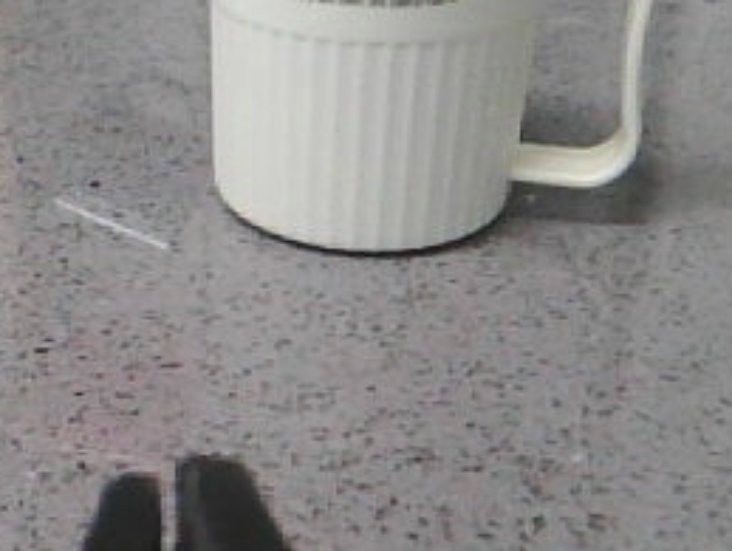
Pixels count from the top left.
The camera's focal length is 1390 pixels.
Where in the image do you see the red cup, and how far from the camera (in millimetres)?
not in view
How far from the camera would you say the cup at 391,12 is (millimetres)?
305mm
